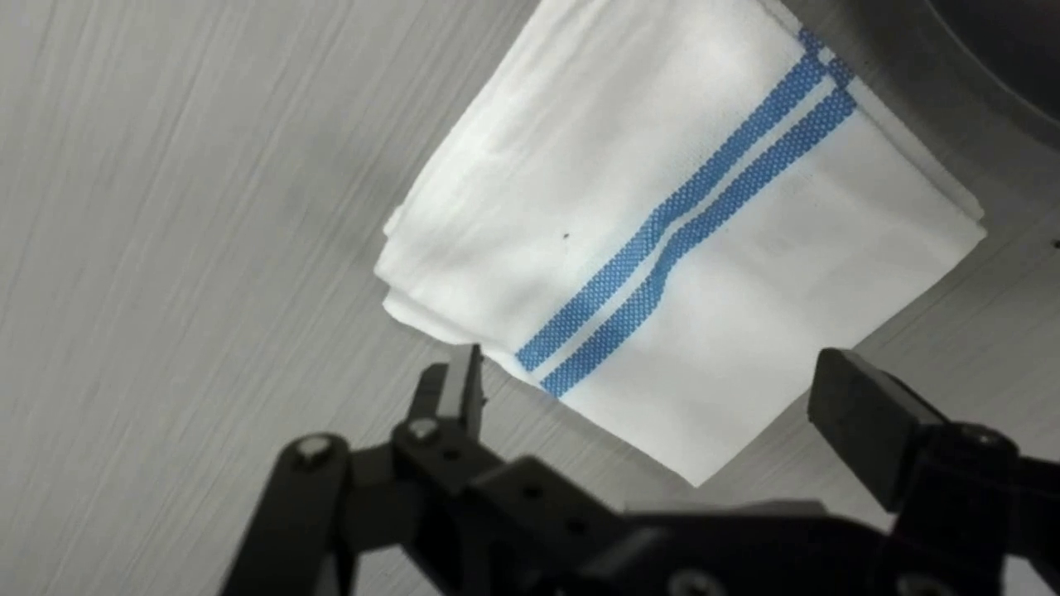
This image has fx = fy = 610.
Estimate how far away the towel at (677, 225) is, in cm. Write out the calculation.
True size ≈ 16.1 cm
Edge pixels: (484, 88), (848, 346)
Size in pixels = √((848 − 484)² + (346 − 88)²) = 446 px
Distance = focal length × true size ÷ size in pixels = 610 × 16.1 ÷ 446 = 22.0 cm
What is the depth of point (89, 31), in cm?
19.3
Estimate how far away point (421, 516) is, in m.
0.12
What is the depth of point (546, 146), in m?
0.20
